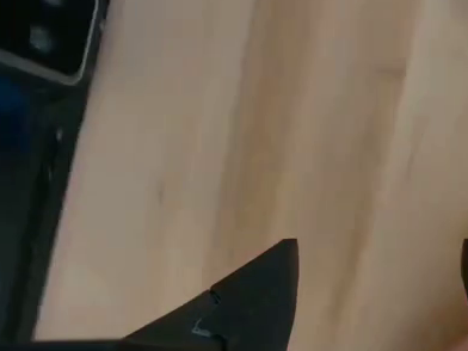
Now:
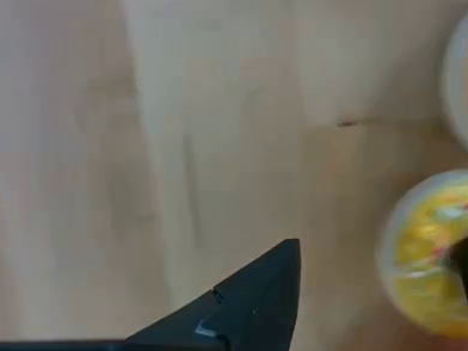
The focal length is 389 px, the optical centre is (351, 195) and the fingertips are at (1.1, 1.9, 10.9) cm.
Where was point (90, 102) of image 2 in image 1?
[371, 77]
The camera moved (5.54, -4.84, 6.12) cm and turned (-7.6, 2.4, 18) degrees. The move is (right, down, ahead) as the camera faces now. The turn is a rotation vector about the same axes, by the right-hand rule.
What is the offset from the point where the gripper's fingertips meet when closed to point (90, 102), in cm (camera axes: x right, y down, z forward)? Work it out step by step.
Same point in image 1: (371, 77)
Lens distortion: small
Corrected for the turn = (371, 77) rotated by (7.6, -2.4, -18) degrees = (308, 21)
Parallax in x = 308 − 90 = 218 px
Pixels from centre = 308 − 351 = -43 px
Depth = (focal length × move right − pixels from centre × move ahead) / parallax = (389 × 5.54 − (-43) × 6.12) / 218 = (2155.06 − (-263.16)) / 218 = 2418.22 / 218 = 11.1 cm
Right of the camera ≈ -7.6 cm
Down from the camera ≈ -2.7 cm
Offset = (right, down, depth) − fingertips = (-7.6, -2.7, 11.1) − (1.1, 1.9, 10.9) = (-8.7, -4.6, 0.2) cm
Between the fingers? no
